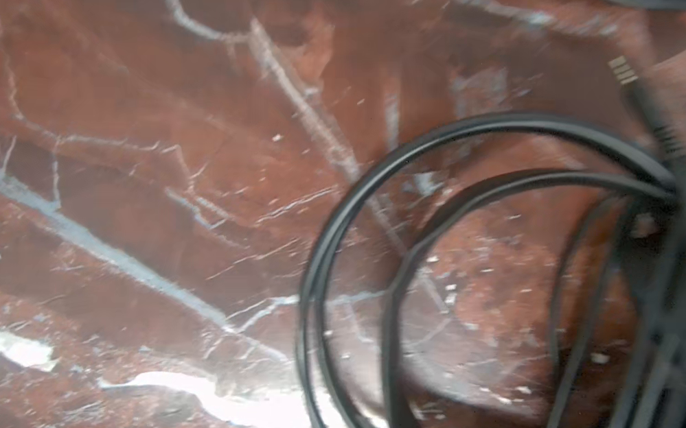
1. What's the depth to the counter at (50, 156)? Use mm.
Looks like 203 millimeters.
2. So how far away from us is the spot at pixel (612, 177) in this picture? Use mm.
About 187 millimeters from the camera.
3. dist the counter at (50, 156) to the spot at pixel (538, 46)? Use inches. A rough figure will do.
Roughly 8 inches in a straight line.
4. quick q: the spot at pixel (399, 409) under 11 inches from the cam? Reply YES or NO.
YES.
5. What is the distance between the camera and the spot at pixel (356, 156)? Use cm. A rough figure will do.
Estimated at 20 centimeters.
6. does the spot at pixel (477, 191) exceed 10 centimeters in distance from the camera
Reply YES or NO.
YES.
